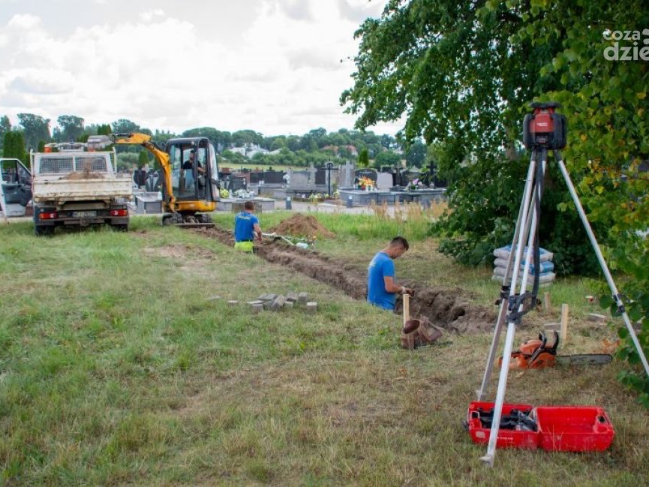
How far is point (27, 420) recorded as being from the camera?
484cm

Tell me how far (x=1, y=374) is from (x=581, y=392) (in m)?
4.87

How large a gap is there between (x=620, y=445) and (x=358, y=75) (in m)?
8.27

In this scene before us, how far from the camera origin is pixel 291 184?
4276 centimetres

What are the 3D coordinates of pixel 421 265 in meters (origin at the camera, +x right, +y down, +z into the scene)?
(1.77, 0.40, 12.58)

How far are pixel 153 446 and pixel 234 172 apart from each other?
45496 millimetres

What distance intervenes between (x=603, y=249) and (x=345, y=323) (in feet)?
9.70

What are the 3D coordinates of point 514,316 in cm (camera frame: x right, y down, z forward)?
(115, 44, 416)

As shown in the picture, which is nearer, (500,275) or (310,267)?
(500,275)

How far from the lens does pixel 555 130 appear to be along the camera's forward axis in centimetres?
434

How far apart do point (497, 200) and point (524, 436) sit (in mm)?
7027

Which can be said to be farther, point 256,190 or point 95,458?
point 256,190

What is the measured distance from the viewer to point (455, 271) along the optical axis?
11.6 metres

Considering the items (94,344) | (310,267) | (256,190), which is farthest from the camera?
(256,190)

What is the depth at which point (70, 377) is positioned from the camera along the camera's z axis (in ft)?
18.9

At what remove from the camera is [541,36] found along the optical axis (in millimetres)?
5842

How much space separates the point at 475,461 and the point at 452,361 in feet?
7.05

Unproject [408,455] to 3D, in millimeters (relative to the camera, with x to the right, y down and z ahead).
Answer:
(510, 1288, 4180)

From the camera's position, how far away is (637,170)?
5.38 meters

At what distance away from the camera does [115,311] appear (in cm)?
831

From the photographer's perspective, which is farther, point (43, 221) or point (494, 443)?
point (43, 221)

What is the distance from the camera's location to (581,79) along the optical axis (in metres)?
8.52

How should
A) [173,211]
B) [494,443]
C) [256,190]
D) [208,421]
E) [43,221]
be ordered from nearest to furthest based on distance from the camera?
1. [494,443]
2. [208,421]
3. [43,221]
4. [173,211]
5. [256,190]
